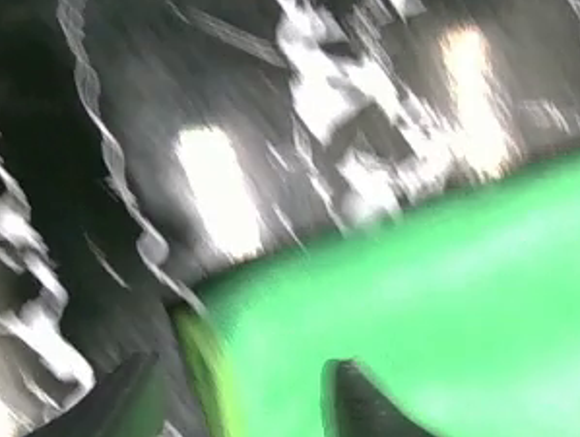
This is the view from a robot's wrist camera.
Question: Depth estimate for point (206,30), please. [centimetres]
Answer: Looks like 19.5 centimetres.

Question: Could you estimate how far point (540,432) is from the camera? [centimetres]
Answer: Close to 24.6 centimetres.

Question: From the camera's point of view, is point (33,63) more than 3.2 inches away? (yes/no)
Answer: Yes

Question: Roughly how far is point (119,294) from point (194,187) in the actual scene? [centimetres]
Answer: I'd say 3.5 centimetres.

